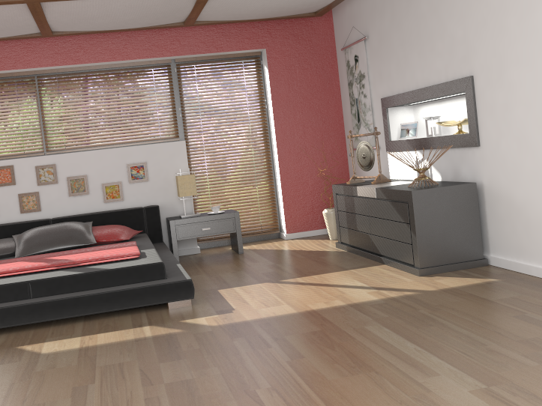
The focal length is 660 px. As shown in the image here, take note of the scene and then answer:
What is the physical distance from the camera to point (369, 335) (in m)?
3.48

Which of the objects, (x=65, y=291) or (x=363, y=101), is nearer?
(x=65, y=291)

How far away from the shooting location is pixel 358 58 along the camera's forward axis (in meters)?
6.75

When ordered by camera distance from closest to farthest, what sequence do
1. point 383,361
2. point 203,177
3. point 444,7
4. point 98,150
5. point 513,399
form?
point 513,399, point 383,361, point 444,7, point 98,150, point 203,177

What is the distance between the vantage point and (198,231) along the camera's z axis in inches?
259

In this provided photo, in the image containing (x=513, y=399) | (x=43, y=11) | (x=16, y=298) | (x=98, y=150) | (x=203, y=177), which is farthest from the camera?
(x=203, y=177)

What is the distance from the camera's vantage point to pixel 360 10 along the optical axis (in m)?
6.58

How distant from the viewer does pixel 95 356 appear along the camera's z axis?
3596 mm

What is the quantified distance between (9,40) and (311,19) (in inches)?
126

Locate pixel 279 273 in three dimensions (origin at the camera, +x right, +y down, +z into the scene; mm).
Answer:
(64, 572, 5414)

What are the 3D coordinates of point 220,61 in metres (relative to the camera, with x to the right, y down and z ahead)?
(-0.56, -1.55, 7.24)

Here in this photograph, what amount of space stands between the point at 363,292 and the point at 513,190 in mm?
1220

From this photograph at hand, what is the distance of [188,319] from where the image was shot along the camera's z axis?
13.8ft

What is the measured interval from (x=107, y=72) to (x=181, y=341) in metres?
4.13

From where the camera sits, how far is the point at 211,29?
7028 millimetres

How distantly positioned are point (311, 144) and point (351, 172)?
55 centimetres

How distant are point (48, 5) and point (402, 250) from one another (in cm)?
342

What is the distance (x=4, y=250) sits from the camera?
19.1 ft

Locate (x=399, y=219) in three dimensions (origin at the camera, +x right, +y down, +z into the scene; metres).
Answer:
(0.95, 0.12, 5.00)

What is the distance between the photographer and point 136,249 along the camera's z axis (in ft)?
16.6

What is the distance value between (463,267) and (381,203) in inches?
32.2
